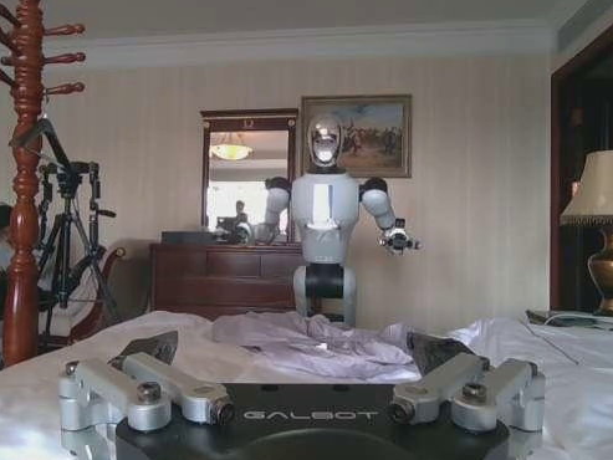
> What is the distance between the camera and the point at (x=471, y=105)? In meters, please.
3.567 m
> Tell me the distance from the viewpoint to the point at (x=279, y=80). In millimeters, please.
3683 mm
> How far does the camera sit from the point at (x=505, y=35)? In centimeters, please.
356.0 cm
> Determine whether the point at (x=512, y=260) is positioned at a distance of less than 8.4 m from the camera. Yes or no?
Yes
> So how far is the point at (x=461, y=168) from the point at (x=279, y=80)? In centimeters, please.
149.2 cm
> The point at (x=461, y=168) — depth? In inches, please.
140.2 in
